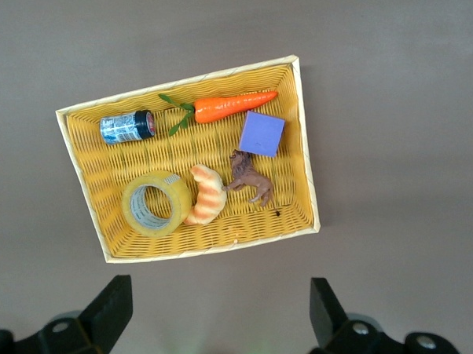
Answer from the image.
Sighting down the gripper, is the croissant within 3.1 cm of that line?
[A] No
[B] Yes
[A] No
Do you need to move left to be aligned with the tape?
[A] Yes
[B] No
[A] Yes
distance from camera to the tape?
[A] 37.8 cm
[B] 53.5 cm
[C] 75.6 cm
[B] 53.5 cm
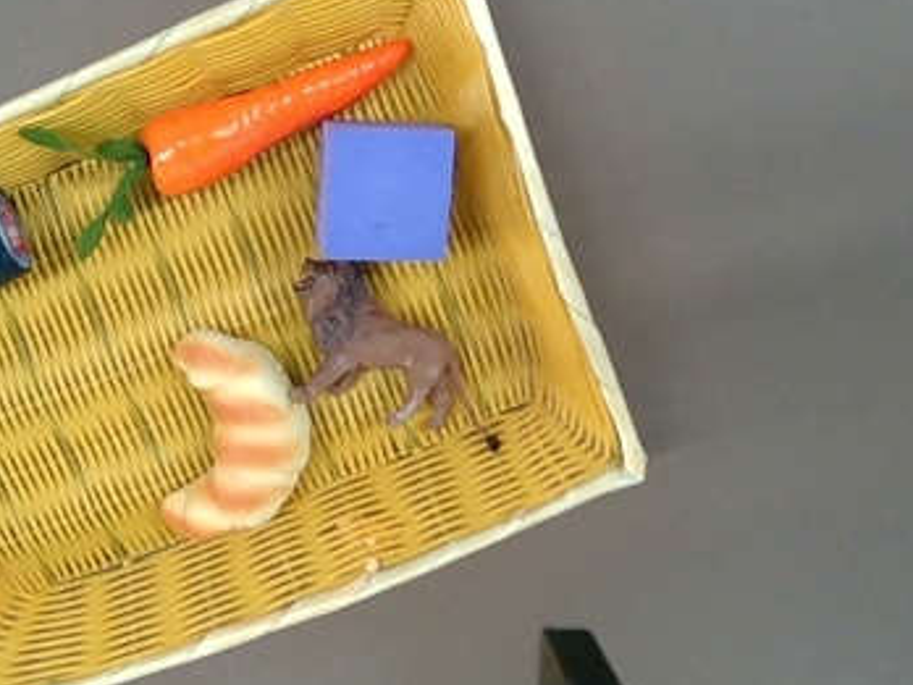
Sighting down the gripper, is the croissant within 2.9 cm of that line?
[A] Yes
[B] No
[B] No
Do you need to move left to be aligned with the yellow basket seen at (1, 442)?
[A] No
[B] Yes
[B] Yes
distance from camera to the croissant?
[A] 52.6 cm
[B] 91.3 cm
[A] 52.6 cm
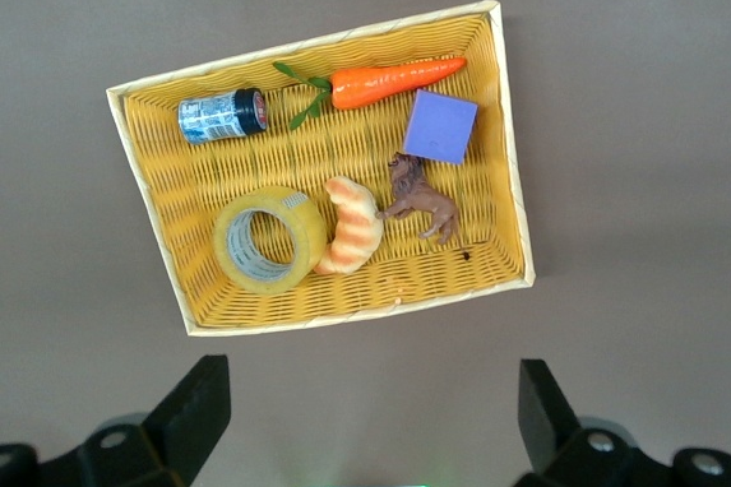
Do you need to move left to be aligned with the tape?
[A] Yes
[B] No
[A] Yes
distance from camera to the croissant?
[A] 53.8 cm
[B] 85.9 cm
[A] 53.8 cm
